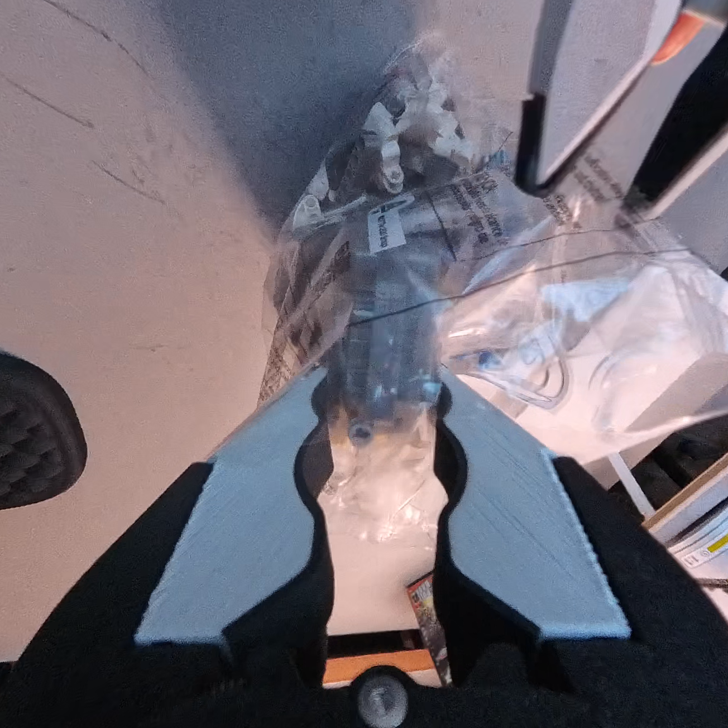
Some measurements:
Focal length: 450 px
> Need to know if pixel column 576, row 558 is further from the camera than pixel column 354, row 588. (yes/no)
no
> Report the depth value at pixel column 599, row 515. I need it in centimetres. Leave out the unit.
7.7
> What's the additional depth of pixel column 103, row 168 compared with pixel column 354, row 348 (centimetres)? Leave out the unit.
12.1
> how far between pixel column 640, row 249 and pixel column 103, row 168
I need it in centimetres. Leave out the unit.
24.4
